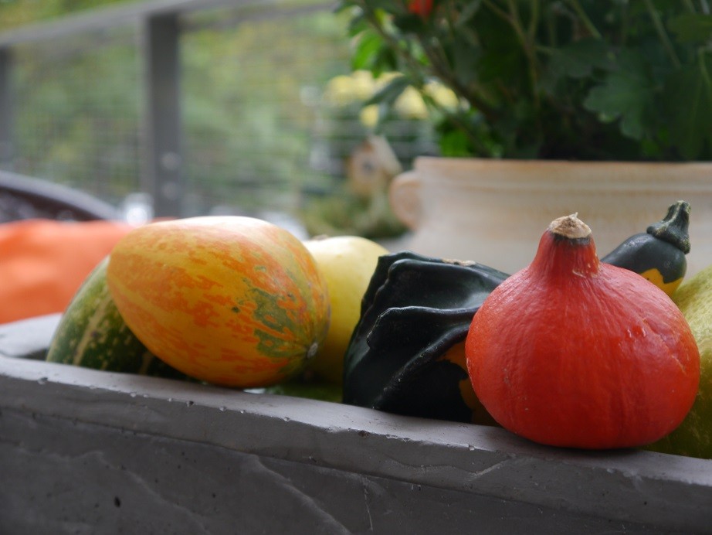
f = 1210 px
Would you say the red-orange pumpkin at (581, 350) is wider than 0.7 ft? No
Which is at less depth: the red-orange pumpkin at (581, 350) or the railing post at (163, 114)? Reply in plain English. When the red-orange pumpkin at (581, 350) and the railing post at (163, 114) are compared by distance to the camera, the closer is the red-orange pumpkin.
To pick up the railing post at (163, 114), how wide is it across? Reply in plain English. The real width of the railing post at (163, 114) is roughly 0.2 ft.
